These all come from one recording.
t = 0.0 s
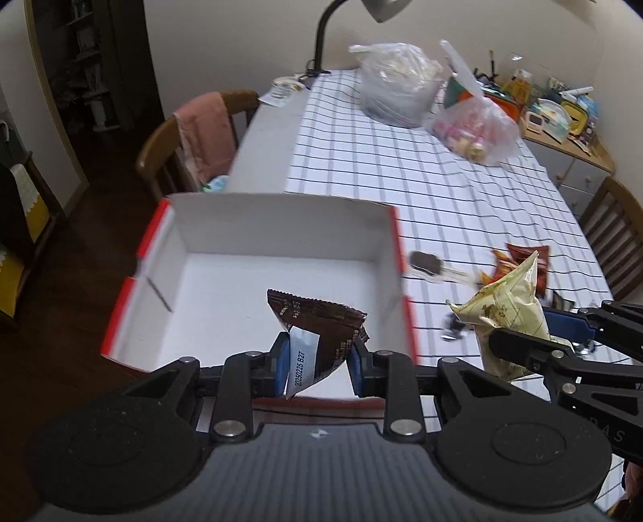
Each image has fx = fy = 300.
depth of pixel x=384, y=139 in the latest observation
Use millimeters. ~630 mm
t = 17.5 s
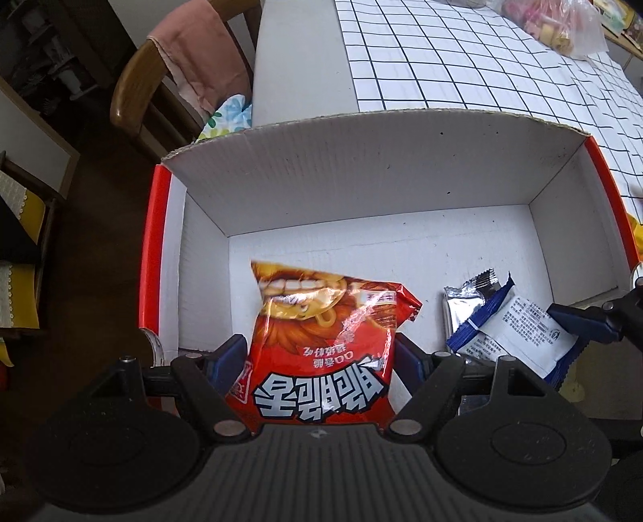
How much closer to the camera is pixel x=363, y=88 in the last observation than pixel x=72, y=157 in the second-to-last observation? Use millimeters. 1136 mm
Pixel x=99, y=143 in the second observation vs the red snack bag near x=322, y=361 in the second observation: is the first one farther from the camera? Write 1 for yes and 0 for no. 1
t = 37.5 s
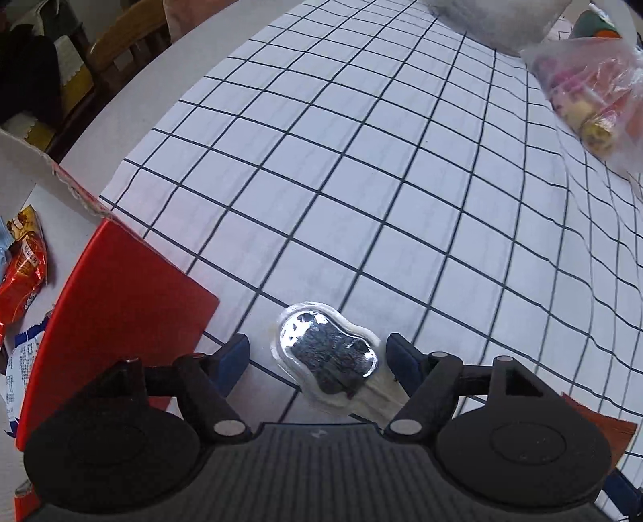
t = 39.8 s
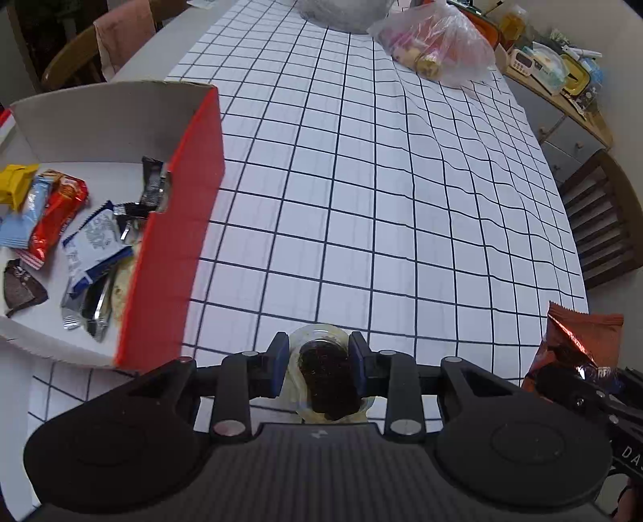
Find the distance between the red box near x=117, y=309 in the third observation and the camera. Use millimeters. ~87 mm
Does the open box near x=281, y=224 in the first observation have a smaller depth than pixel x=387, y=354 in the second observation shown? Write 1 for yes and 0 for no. 0
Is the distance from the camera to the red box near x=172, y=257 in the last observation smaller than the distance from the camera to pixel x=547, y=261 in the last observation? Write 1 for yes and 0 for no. 1
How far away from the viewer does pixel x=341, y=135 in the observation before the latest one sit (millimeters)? ~213 mm
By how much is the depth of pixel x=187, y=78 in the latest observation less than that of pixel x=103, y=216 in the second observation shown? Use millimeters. 841 mm
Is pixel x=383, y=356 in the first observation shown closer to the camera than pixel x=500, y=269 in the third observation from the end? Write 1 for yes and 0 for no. 1
